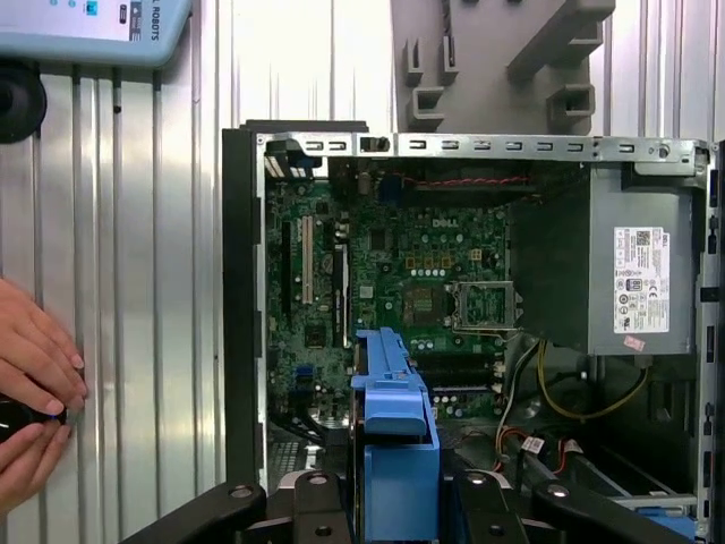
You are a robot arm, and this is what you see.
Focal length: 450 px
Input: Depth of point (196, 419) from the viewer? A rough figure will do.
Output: 47 cm.
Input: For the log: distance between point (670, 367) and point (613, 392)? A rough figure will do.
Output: 13 cm.
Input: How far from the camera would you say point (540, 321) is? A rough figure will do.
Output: 40 cm.
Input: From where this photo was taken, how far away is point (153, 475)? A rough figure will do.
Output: 47 cm.
